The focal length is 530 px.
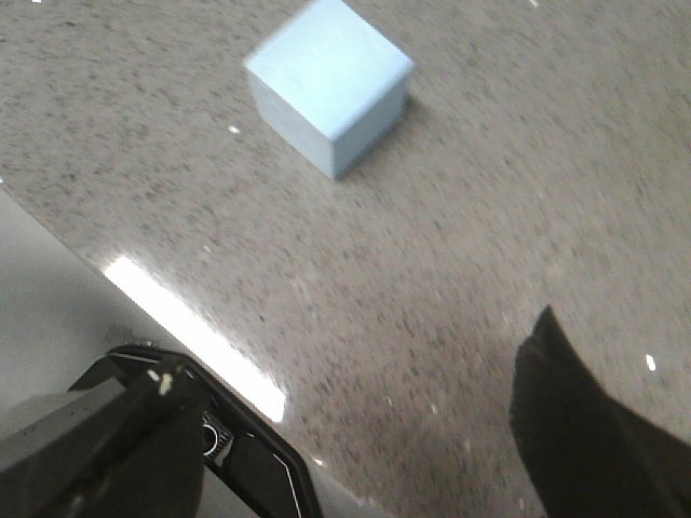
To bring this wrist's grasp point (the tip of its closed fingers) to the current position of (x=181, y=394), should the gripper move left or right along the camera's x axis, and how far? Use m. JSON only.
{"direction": "left", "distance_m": 0.034}

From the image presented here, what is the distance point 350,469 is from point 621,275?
0.18 m

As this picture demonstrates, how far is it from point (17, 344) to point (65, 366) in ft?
0.38

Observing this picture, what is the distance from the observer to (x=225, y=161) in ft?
1.02

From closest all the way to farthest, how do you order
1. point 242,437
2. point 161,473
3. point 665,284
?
1. point 161,473
2. point 665,284
3. point 242,437

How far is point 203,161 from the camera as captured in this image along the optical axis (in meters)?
0.31

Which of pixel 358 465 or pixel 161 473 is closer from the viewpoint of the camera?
pixel 161 473

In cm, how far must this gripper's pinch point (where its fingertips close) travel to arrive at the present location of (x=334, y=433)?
17.1

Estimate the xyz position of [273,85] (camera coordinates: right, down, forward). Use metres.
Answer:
(-0.033, -0.077, 0.254)

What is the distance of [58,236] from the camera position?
0.30m

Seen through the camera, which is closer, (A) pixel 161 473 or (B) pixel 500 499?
(A) pixel 161 473

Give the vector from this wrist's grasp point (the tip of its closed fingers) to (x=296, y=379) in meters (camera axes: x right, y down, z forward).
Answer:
(-0.027, 0.038, 0.165)

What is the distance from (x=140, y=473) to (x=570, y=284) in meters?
0.26

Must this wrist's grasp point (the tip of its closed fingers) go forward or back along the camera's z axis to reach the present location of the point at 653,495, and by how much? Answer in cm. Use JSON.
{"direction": "back", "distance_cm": 5.1}

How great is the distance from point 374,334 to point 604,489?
21.0 cm

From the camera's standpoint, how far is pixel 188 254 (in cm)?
29.7

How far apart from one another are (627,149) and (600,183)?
0.03m

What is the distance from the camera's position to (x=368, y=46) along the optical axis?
0.850 feet

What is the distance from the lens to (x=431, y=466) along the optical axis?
0.890ft

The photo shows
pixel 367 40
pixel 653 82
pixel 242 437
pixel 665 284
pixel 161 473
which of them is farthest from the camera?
pixel 242 437

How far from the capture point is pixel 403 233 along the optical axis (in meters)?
0.30

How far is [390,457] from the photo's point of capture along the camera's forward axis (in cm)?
27.2

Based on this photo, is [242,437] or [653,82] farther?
[242,437]

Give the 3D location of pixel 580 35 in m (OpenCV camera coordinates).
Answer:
(0.147, -0.130, 0.331)

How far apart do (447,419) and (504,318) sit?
62 mm

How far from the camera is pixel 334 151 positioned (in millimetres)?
263

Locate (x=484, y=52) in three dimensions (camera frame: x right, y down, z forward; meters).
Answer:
(0.087, -0.119, 0.327)
